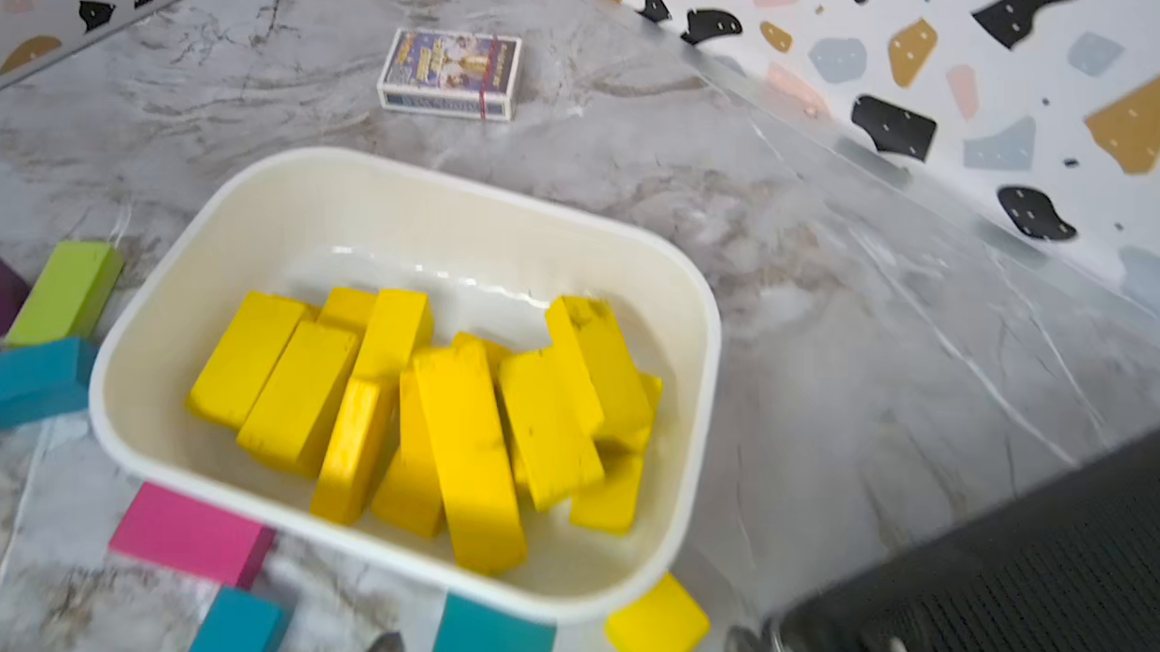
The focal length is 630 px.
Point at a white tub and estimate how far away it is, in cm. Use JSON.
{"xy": [327, 219], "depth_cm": 33.7}
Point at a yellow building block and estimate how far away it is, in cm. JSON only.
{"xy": [264, 323], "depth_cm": 29.7}
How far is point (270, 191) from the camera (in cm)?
31.0
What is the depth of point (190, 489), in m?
0.23
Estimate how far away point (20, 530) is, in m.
0.28
